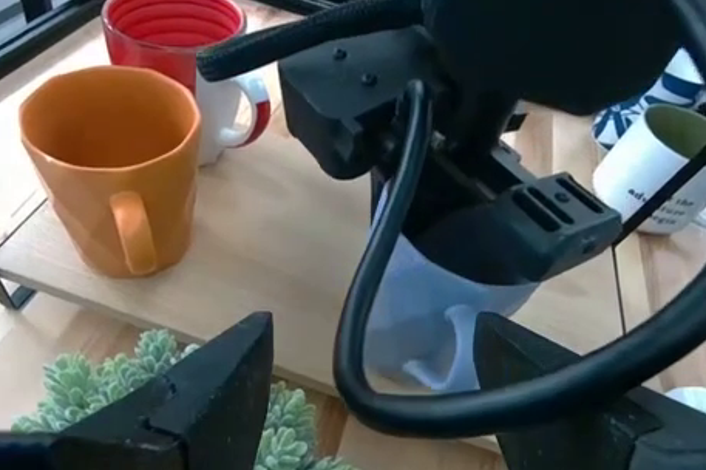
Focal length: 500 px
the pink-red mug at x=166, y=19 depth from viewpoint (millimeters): 338
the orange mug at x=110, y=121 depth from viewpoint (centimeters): 28.7
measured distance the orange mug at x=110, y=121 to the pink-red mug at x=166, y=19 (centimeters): 9.8
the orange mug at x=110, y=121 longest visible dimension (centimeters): 11.7
